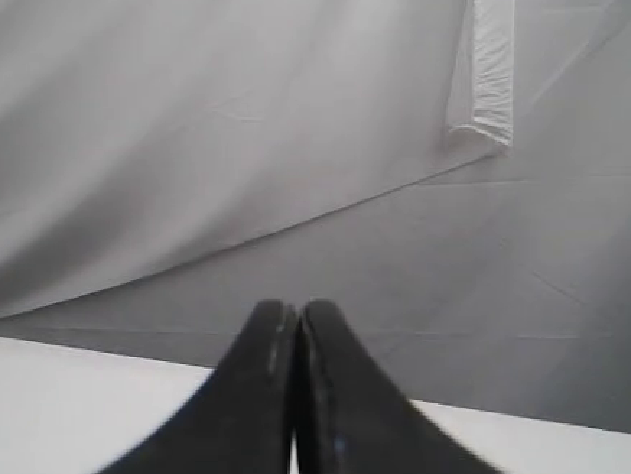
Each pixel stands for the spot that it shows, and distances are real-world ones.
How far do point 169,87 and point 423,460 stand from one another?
1115 millimetres

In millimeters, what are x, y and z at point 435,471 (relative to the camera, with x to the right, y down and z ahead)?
(11, 22, 68)

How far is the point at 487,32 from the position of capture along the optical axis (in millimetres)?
1010

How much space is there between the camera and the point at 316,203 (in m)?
1.128

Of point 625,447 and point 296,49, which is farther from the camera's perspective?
point 296,49

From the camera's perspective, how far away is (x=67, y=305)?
1.306m

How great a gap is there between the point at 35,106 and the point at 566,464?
97.6cm

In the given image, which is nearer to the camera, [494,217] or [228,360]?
[228,360]

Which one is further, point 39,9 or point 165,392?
point 39,9

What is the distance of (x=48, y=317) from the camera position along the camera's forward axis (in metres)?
1.309

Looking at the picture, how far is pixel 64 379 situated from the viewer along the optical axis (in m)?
0.758

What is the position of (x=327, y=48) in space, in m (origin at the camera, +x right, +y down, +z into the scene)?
(0.018, -0.285, 1.063)

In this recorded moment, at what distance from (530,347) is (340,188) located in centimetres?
37.2

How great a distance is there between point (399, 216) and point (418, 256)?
0.069 meters

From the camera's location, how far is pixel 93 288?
1.273m

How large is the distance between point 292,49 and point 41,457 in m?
0.685

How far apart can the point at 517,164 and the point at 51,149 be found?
765 mm

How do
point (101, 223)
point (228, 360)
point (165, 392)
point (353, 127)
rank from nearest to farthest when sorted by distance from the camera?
1. point (228, 360)
2. point (165, 392)
3. point (353, 127)
4. point (101, 223)

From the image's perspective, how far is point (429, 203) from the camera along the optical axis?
109.4 centimetres

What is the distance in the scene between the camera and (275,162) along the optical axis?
1124mm

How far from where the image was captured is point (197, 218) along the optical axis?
46.48 inches

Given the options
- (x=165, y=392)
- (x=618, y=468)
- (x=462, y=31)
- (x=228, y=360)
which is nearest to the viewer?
(x=228, y=360)

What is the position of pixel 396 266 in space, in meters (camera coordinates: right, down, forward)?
(0.127, 0.046, 1.129)
